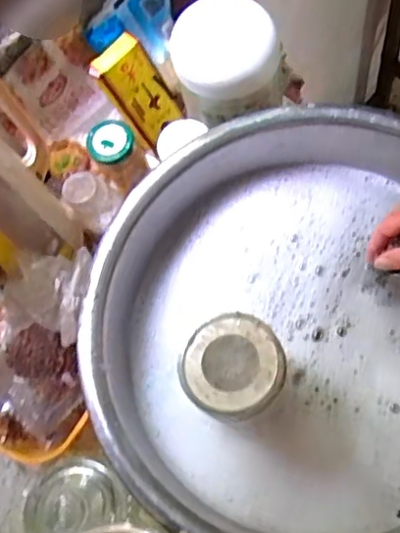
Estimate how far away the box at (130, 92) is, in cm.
64.4
